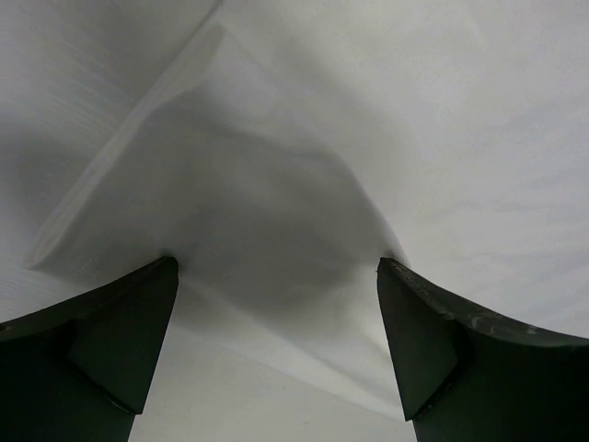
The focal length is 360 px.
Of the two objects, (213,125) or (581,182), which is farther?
(581,182)

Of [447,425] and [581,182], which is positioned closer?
[447,425]

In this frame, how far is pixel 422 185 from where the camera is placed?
14.9 centimetres

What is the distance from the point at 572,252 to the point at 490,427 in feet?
0.528

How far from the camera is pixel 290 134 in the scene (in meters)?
0.125

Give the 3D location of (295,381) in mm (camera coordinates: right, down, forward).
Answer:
(5, 90, 206)

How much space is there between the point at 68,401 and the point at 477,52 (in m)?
0.156

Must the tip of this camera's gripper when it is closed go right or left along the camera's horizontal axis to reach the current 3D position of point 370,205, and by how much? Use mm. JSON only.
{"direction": "right", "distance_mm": 39}

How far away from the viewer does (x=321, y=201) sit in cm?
14.1

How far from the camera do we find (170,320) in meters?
0.165

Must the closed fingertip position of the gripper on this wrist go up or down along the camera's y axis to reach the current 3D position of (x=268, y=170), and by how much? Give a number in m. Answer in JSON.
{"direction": "up", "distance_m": 0.036}

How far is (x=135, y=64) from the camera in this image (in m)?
0.109

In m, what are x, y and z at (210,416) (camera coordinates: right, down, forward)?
(-0.047, 0.116, 0.216)

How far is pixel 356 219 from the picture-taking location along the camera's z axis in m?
0.149

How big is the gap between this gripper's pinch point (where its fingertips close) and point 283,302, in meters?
0.025

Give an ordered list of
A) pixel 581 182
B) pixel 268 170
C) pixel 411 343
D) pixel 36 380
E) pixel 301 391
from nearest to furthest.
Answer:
1. pixel 36 380
2. pixel 411 343
3. pixel 268 170
4. pixel 581 182
5. pixel 301 391

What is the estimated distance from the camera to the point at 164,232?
14.0cm

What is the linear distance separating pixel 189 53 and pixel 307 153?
5.0cm

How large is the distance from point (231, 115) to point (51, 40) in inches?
2.15

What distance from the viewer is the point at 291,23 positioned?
109 mm

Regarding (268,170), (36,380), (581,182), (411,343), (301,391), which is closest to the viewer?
(36,380)

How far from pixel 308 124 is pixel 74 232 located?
0.096 metres

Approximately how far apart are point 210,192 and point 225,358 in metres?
0.097

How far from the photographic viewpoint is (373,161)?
13.9 cm

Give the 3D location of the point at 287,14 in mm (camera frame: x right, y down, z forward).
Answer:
(0, -63, 108)

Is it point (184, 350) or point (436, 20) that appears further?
point (184, 350)

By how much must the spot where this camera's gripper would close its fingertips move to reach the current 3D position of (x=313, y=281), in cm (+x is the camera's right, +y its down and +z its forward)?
(1.7, 0.9, 1.2)
